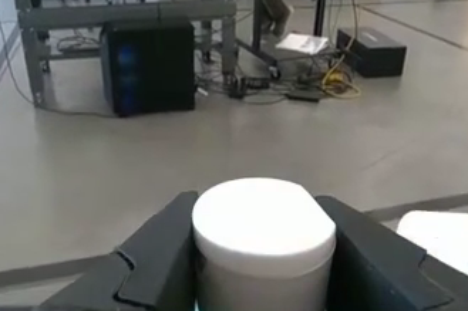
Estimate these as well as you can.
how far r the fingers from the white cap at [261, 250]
It measures 33 mm.

